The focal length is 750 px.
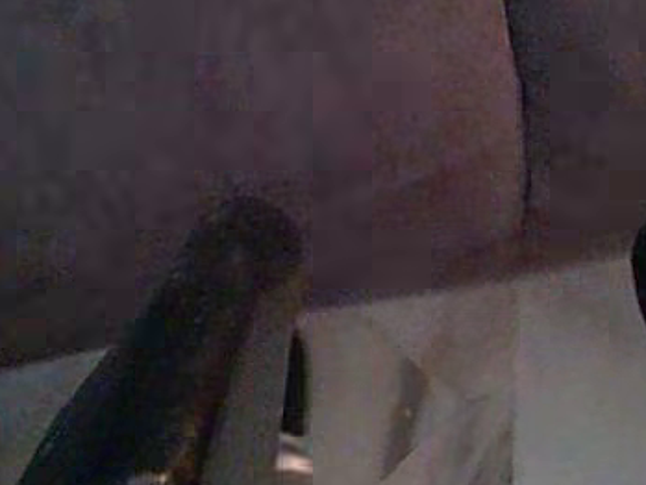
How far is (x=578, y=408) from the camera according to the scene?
2.135 feet

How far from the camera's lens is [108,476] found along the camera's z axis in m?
0.06

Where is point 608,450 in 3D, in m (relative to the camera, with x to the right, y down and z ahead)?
(0.251, 0.182, 0.650)

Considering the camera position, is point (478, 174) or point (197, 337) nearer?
point (197, 337)

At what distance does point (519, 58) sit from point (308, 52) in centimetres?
7.1

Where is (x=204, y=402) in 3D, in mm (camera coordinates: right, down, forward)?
(-10, 13, 64)

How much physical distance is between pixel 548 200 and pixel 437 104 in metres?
0.06

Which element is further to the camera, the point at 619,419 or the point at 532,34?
the point at 619,419

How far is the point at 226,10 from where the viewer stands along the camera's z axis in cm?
20.4

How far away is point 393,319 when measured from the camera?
65.2cm

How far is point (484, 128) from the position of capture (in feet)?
0.77

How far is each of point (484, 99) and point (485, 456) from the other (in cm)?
48.8

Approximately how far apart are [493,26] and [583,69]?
34 millimetres

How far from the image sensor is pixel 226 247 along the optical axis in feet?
0.27

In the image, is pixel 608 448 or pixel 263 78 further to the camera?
pixel 608 448

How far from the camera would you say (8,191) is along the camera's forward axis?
0.21m

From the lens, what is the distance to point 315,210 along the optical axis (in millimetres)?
235

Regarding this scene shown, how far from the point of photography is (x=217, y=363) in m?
0.07

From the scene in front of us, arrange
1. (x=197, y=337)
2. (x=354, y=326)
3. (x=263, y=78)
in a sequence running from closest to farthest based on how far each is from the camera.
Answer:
1. (x=197, y=337)
2. (x=263, y=78)
3. (x=354, y=326)

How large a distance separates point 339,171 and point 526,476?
1.664 ft

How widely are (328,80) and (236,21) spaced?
0.102 ft

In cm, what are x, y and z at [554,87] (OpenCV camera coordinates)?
(7.5, -5.1, 23.4)

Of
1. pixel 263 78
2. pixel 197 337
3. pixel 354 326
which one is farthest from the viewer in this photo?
pixel 354 326
